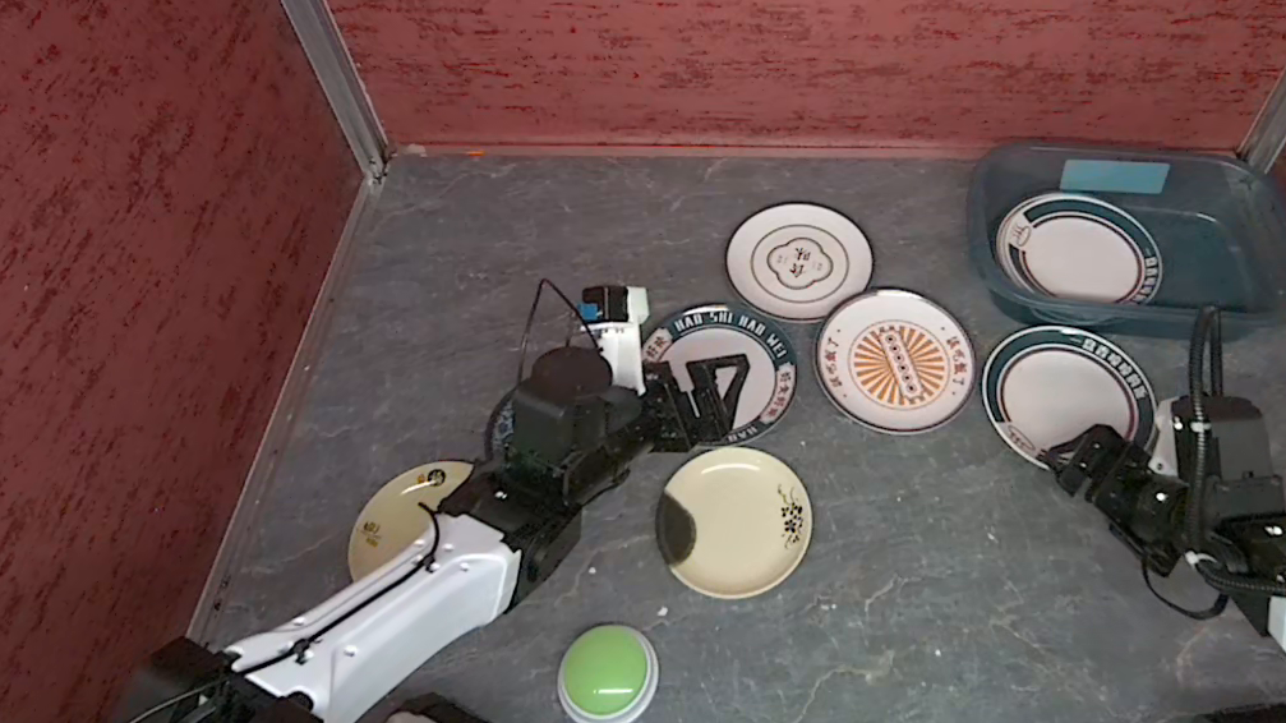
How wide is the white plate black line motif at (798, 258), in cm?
17.7
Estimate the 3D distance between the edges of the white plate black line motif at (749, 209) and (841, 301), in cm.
16.8
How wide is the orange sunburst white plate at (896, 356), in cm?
17.8
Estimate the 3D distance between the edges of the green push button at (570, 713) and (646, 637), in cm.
8.5
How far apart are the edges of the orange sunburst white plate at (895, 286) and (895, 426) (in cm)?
17.4
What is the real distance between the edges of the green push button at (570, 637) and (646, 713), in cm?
9.4
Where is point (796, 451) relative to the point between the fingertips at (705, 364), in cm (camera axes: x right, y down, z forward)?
8.6, 10.7, 11.8
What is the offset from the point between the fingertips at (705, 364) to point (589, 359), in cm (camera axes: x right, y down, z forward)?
-7.2, -2.7, -17.2
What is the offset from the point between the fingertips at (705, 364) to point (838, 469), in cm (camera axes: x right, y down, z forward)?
12.9, 12.3, 10.7
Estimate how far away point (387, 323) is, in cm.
106.9
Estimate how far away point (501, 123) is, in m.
1.256
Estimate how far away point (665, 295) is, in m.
1.098
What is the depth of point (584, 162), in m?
1.246
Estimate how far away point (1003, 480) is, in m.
0.950
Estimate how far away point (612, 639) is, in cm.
82.2
